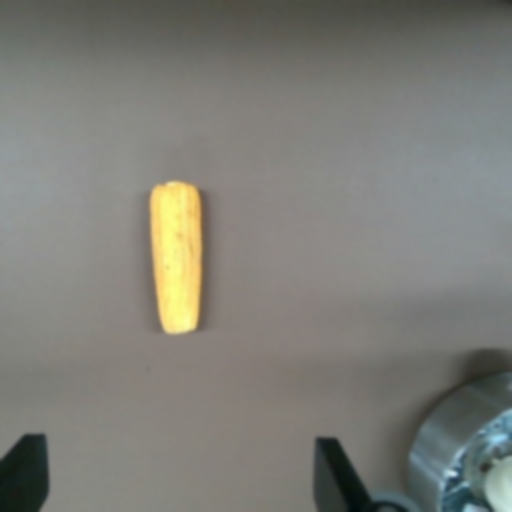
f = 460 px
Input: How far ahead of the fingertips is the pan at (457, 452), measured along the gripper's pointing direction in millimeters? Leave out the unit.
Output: 272
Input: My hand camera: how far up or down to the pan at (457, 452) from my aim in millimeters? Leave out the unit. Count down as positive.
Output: 144
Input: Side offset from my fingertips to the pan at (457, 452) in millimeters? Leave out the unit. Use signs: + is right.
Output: 258
